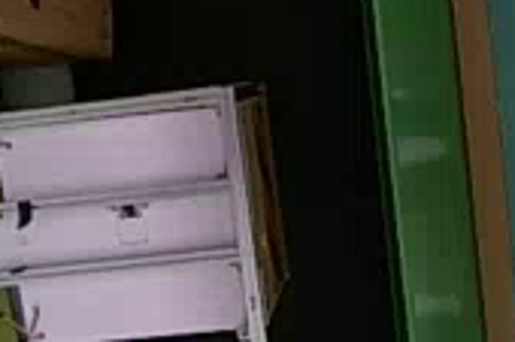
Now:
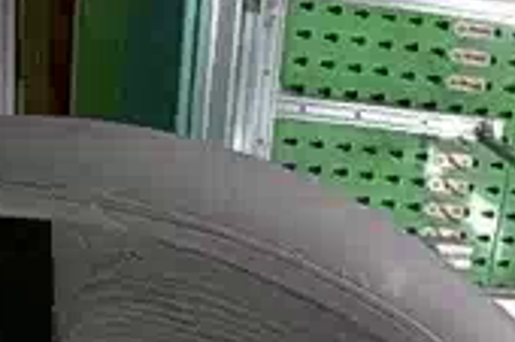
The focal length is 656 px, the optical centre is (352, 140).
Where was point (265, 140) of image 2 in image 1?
hidden
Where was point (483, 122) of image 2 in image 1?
out of view
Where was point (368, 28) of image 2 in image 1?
out of view
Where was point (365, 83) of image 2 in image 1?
out of view
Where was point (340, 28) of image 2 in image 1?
hidden
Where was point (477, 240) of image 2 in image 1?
out of view
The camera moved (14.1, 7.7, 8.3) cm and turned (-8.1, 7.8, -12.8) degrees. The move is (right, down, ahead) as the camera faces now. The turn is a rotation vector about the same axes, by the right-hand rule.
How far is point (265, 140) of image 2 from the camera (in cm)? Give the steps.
In image 1: hidden, so can't triangulate
Depth by eye ≈ 118.0 cm
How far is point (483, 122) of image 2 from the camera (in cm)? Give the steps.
In image 1: out of view, so can't triangulate
Depth by eye ≈ 122.3 cm
